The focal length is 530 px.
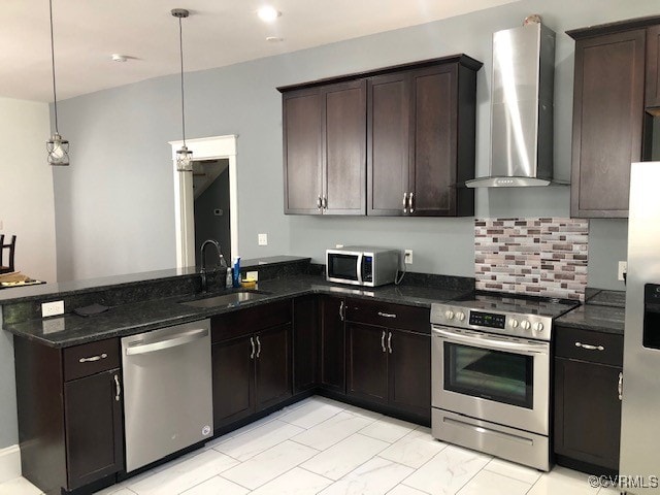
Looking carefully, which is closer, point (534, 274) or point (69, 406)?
point (69, 406)

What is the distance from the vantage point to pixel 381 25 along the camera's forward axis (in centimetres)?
404

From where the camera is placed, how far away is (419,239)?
411 cm

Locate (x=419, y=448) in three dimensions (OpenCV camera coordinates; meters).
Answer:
(0.56, 1.25, 3.31)

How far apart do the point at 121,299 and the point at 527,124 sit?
276 cm

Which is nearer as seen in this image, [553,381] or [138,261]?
[553,381]

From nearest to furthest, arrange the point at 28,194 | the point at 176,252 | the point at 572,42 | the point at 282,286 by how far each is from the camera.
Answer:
the point at 572,42 < the point at 282,286 < the point at 176,252 < the point at 28,194

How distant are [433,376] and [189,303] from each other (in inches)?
67.0

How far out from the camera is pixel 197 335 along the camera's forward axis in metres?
3.10

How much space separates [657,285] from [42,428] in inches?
122

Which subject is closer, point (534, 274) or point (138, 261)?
point (534, 274)

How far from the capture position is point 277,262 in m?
4.51

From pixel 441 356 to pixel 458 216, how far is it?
3.17 feet

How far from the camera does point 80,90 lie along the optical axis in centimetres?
638

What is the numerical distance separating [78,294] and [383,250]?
7.02ft

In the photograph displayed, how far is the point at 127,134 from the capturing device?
242 inches

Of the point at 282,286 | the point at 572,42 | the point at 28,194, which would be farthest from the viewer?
the point at 28,194

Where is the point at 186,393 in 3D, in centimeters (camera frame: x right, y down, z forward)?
(-83, 85, 307)

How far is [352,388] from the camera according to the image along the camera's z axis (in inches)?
153

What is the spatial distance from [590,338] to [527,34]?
6.00ft

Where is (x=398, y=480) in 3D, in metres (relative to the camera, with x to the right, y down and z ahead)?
(0.38, 1.28, 2.93)

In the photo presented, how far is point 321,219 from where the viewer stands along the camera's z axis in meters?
4.73

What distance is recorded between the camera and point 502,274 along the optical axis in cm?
371
